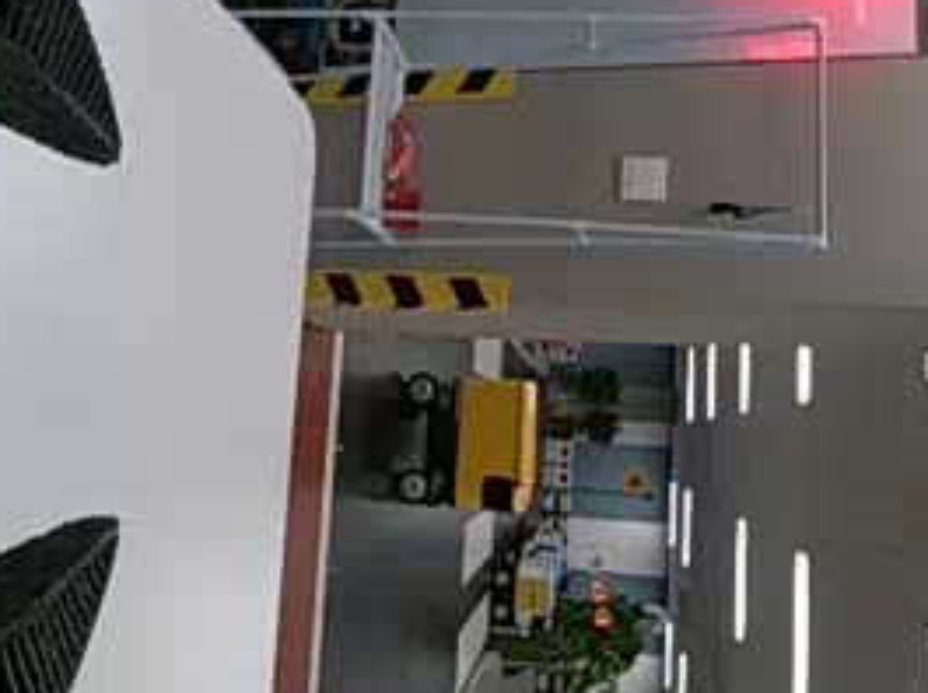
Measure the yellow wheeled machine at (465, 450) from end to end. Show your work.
Real size ≈ 71.2 cm
Opposite edges: (462, 509), (470, 380)
Apparent size = √((470 - 462)² + (509 - 380)²) = 129 px
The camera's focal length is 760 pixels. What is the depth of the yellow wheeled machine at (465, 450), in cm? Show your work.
Depth = focal length · real size / apparent size = 760 · 71.2 / 129 = 419.5 cm
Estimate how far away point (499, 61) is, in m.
2.325
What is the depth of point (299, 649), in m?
2.878
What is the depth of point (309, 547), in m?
2.956
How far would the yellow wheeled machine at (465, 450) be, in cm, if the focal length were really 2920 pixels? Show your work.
Depth = focal length · real size / apparent size = 2920 · 71.2 / 129 = 1611.7 cm
